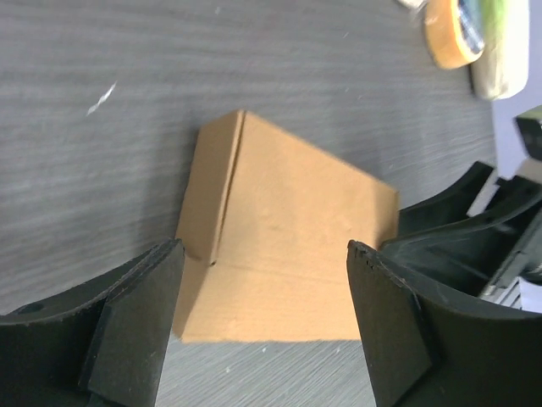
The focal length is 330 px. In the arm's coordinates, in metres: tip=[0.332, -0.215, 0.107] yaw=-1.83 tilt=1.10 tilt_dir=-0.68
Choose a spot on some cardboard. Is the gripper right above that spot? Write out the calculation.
Cardboard: at (273, 211)
Where the gripper would land: (216, 242)
Offset right in the image ≈ 0.040 m
Offset up in the image ≈ 0.019 m
Image right, in the arm's axes = (cos(yaw), sin(yaw)) = (cos(-1.83), sin(-1.83)) = (-0.256, -0.967)
Image up, in the arm's axes = (-sin(yaw), cos(yaw)) = (0.967, -0.256)
Move = offset right · image right + offset up · image up = 0.040 · (-0.256, -0.967) + 0.019 · (0.967, -0.256) = (0.008, -0.044) m
Goal = tip + move = (0.332, -0.215) + (0.008, -0.044) = (0.340, -0.259) m
Distance to move = √(0.008² + (-0.044)²) = 0.045 m
Lined up (within 0.02 m)? 0.045 ≥ 0.02, so no
